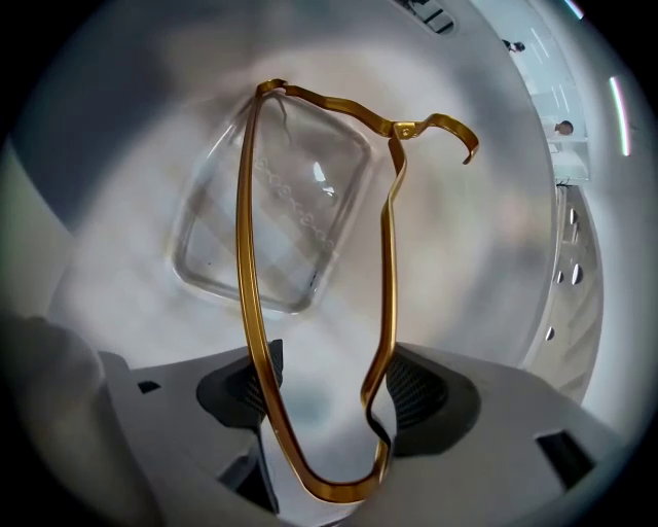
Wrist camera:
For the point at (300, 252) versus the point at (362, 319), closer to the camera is the point at (300, 252).
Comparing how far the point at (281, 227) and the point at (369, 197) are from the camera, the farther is the point at (369, 197).
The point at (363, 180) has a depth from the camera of 9 inches.
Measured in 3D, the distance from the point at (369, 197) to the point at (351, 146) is 3 inches.
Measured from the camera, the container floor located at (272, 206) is 7 inches away.
